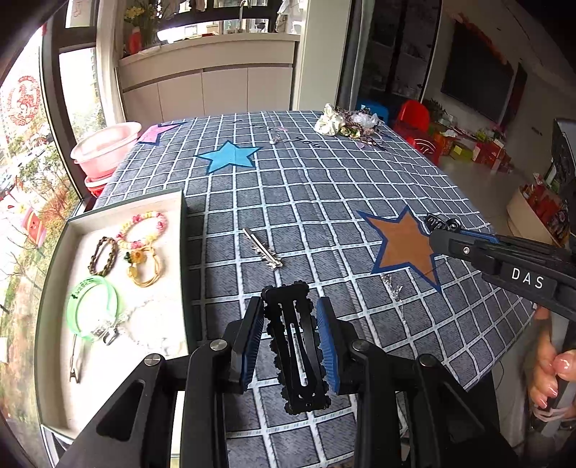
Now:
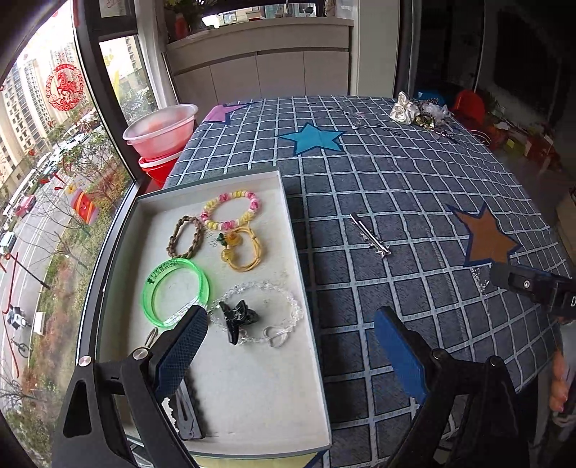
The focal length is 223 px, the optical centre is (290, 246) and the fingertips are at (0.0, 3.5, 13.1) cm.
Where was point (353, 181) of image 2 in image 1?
[256, 196]
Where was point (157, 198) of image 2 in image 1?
[85, 220]
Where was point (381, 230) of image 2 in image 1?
[277, 243]
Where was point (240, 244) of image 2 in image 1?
[144, 261]
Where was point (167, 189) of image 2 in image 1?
[93, 211]
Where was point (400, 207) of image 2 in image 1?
[301, 218]
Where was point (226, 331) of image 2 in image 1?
[130, 342]
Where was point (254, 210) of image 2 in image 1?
[159, 229]
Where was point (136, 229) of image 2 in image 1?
[67, 249]
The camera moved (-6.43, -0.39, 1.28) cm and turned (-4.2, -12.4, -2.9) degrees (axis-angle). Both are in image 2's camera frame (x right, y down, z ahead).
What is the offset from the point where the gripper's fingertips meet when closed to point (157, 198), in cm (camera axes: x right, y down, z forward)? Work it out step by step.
Same point in image 1: (85, 220)
Lens distortion: too large to triangulate
Estimated depth ≈ 26.4 cm
Right of the camera ≈ -18.4 cm
Down from the camera ≈ -6.6 cm
Offset = (right, down, depth) − fingertips = (-18.4, -6.6, 26.4) − (0.0, 3.5, 13.1) = (-18.4, -10.1, 13.3) cm
Between the fingers? no
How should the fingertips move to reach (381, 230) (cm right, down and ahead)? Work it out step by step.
Same point in image 1: (277, 243)
Lens distortion: too large to triangulate
Estimated depth ≈ 24.1 cm
Right of the camera ≈ 10.5 cm
Down from the camera ≈ -1.8 cm
Offset = (right, down, depth) − fingertips = (10.5, -1.8, 24.1) − (0.0, 3.5, 13.1) = (10.5, -5.3, 11.0) cm
Between the fingers? no
